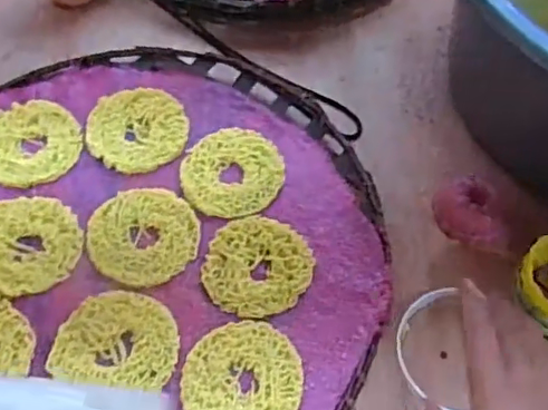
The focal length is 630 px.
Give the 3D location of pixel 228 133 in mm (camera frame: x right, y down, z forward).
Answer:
(-36, -60, 517)

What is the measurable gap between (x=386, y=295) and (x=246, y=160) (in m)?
0.154

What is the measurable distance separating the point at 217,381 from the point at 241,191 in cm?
14.7

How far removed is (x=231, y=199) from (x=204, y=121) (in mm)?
78

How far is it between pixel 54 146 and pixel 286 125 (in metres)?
0.189

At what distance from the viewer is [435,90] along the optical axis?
582mm

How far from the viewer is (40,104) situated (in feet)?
1.749

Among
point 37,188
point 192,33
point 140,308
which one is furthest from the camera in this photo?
point 192,33

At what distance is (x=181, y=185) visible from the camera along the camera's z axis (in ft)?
1.640

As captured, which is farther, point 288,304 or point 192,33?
point 192,33

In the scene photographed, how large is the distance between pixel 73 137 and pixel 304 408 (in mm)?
282

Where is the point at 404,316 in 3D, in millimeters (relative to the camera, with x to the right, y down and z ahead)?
(95, 80, 454)

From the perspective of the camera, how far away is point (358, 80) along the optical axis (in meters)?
0.584

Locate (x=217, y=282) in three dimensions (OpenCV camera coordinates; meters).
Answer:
(-0.040, 0.055, 0.463)

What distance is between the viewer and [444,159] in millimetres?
538

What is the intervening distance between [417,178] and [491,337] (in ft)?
0.555

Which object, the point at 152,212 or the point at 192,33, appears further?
the point at 192,33

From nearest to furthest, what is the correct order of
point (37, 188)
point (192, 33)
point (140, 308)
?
point (140, 308)
point (37, 188)
point (192, 33)

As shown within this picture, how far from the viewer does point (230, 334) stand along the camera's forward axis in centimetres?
44.0

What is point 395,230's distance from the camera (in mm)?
501

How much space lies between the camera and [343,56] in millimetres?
601

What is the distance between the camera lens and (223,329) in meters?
0.442

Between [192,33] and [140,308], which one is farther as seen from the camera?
[192,33]
